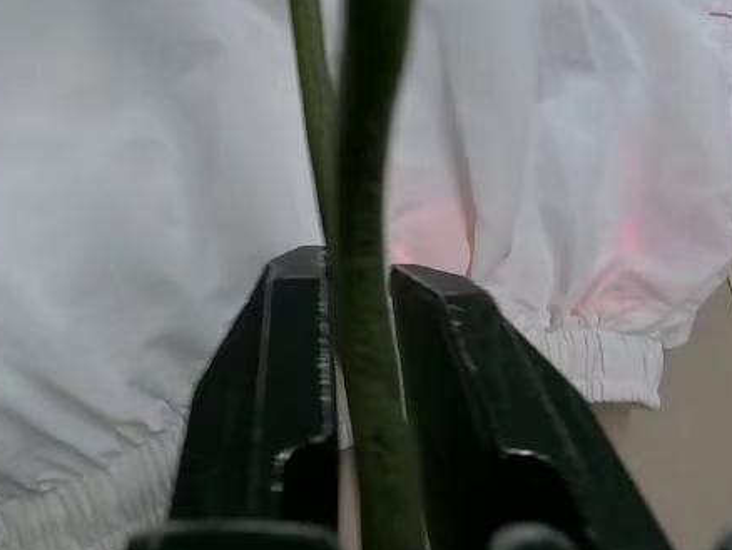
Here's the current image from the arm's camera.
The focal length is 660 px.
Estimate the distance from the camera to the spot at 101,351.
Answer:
~178 mm
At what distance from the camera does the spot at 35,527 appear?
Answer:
~162 mm
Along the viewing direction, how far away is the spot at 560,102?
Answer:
~276 mm
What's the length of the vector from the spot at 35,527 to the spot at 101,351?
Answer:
~46 mm
